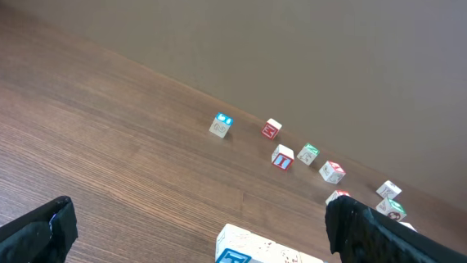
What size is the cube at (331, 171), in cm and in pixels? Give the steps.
Real span ≈ 3.9 cm
Endpoints: (324, 165), (340, 179)
Apparent span = √((340 - 324)² + (179 - 165)²) = 21 px
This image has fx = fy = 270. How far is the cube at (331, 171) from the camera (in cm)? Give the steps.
Distance = focal length × real span / apparent span = 270 × 3.9 / 21 = 50.1 cm
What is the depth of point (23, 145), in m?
0.30
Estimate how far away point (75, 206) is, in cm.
26.7
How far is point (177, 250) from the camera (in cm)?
27.3
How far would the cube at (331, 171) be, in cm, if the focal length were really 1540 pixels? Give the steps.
Distance = focal length × real span / apparent span = 1540 × 3.9 / 21 = 286.0 cm
